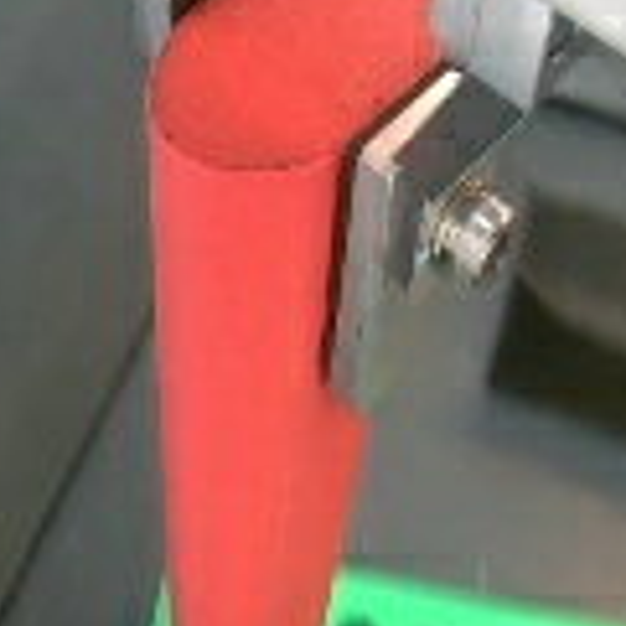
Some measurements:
(1) Is the spot at (592, 250) or the spot at (235, 380) the nearer one?
Solution: the spot at (235, 380)
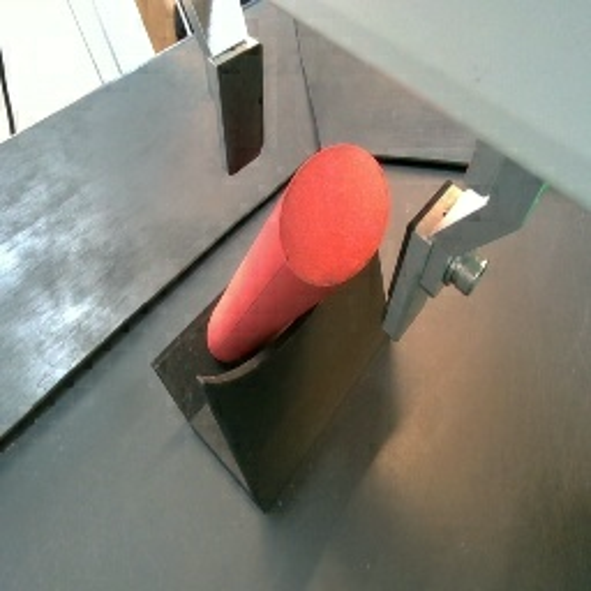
(2) Is the spot at (102, 28) or the spot at (432, 111) the nearer one?
Solution: the spot at (432, 111)
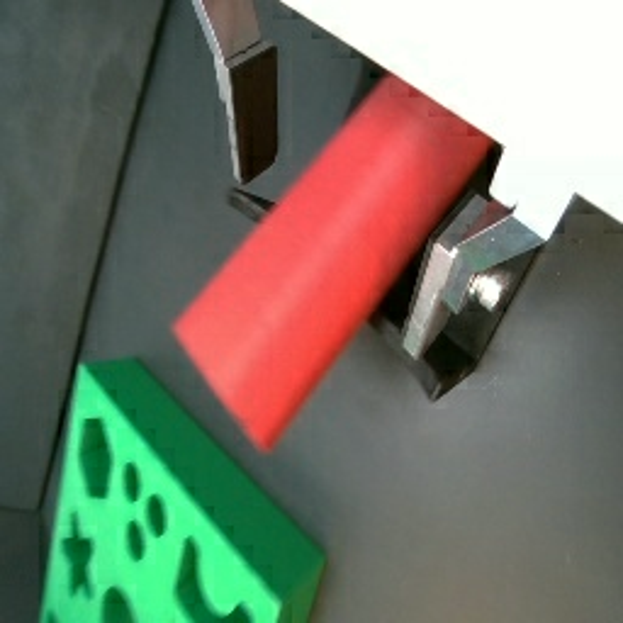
(3) Is the spot at (208, 453) or the spot at (339, 193) the nearer one?
Solution: the spot at (339, 193)
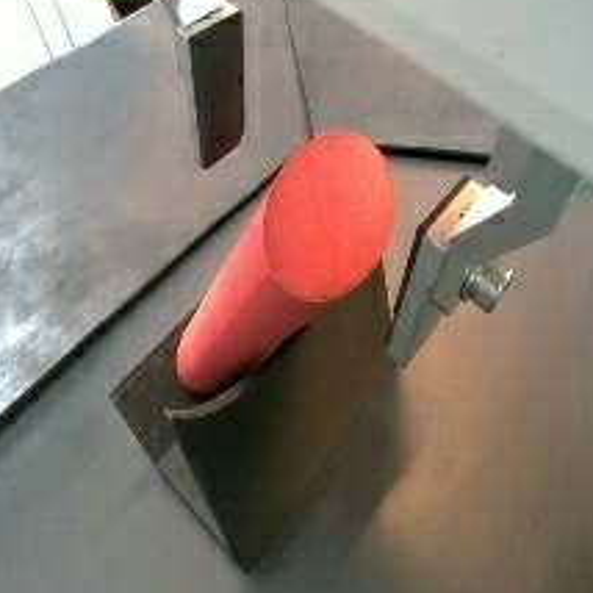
(4) Is the spot at (322, 56) or the spot at (514, 344) the nearer one?
Solution: the spot at (514, 344)
